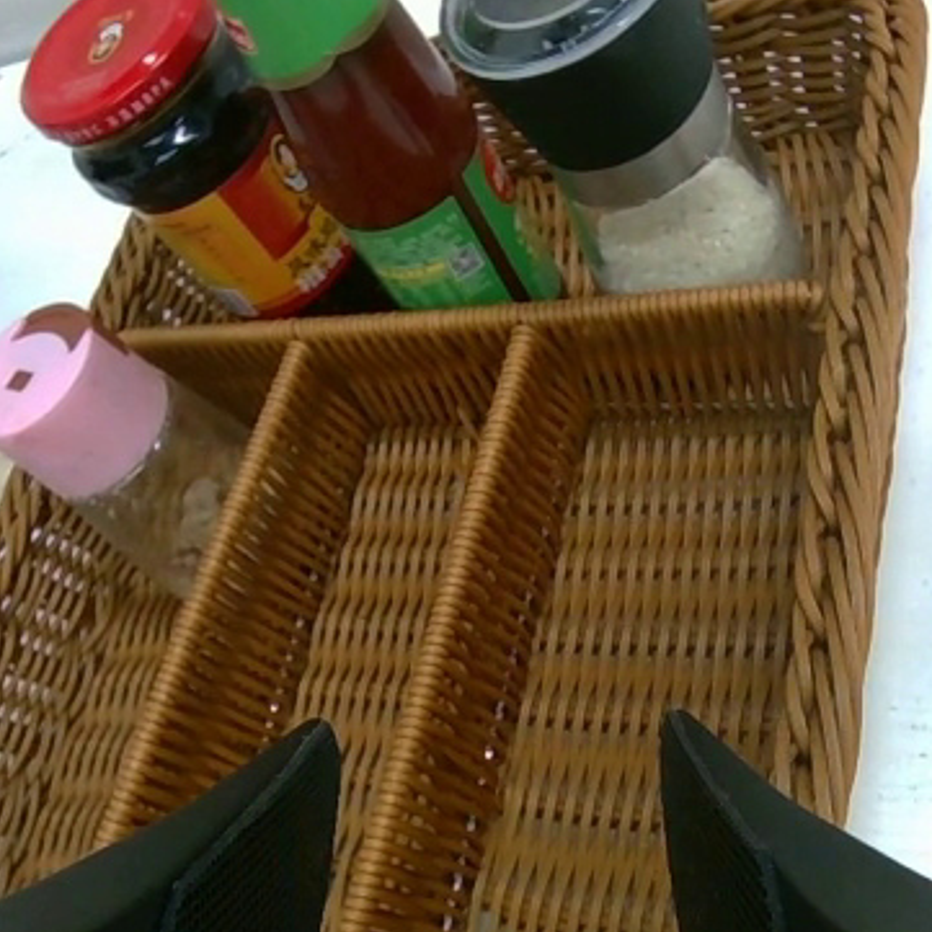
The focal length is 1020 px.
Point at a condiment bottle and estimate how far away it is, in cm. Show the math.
Position in the image: (398, 158)
Edge pixels: (308, 177), (462, 98)
Apparent span = √((462 − 308)² + (177 − 98)²) = 173 px
Physical span ≈ 4.8 cm
Depth = focal length × physical span ÷ apparent span = 1020 × 4.8 ÷ 173 = 28.3 cm
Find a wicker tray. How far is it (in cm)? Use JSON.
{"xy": [522, 527], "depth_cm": 29.8}
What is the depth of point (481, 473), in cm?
27.9
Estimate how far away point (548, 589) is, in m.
0.315
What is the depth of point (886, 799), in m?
0.262
